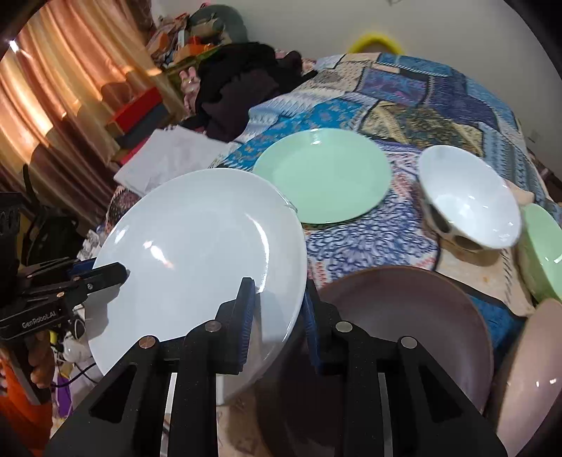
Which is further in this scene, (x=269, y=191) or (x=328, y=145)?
(x=328, y=145)

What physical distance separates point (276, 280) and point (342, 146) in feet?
0.810

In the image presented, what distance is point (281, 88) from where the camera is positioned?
54.5 cm

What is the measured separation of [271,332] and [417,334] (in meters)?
0.117

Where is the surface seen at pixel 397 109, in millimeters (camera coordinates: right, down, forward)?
(225, -229, 305)

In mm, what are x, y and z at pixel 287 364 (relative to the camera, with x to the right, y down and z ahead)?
(10, 99, 143)

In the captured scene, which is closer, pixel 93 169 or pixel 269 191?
pixel 269 191

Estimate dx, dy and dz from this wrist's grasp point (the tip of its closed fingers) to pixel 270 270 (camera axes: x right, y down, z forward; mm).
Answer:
(-4, -14, 4)

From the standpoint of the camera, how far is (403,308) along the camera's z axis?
0.459ft

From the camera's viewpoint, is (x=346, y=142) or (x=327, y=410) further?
(x=346, y=142)

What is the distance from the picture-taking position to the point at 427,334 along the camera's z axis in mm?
124

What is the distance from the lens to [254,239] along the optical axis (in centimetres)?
14.9

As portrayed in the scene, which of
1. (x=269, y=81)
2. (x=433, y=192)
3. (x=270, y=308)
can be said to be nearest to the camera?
(x=270, y=308)

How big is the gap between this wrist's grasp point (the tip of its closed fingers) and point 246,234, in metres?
0.049

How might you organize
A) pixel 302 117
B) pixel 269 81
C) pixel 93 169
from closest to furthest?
1. pixel 302 117
2. pixel 269 81
3. pixel 93 169

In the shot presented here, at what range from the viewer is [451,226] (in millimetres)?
141

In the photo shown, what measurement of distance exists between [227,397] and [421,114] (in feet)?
1.538

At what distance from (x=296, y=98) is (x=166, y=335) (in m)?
0.528

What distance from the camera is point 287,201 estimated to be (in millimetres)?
147

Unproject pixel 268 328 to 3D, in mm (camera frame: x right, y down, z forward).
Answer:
(-3, 50, 108)

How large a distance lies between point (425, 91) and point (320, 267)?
0.563m

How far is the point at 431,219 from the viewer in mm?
174

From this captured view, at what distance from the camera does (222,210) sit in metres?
0.168

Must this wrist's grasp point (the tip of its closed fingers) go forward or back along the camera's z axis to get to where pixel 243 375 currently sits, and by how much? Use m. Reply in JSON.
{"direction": "back", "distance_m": 0.034}

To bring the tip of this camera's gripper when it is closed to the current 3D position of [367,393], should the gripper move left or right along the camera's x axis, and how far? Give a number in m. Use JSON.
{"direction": "right", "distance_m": 0.025}

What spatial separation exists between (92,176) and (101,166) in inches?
4.18

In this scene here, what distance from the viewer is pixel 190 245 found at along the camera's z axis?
16.6cm
